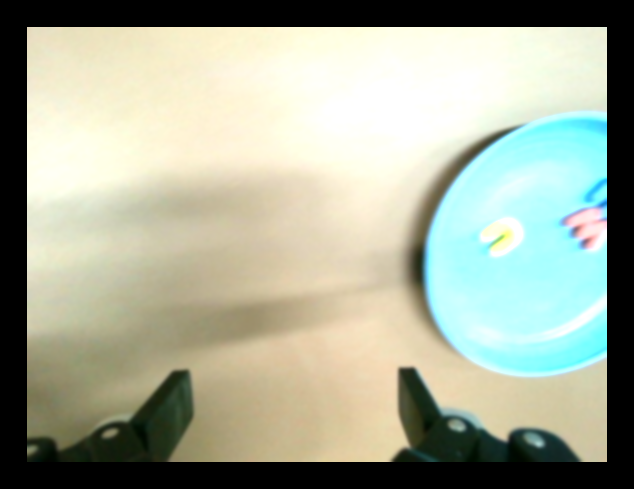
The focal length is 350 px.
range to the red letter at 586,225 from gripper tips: 9.8 in
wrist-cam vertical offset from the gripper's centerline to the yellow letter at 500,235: 2.2 in up
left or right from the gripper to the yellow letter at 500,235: right
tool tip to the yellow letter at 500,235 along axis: 4.2 in
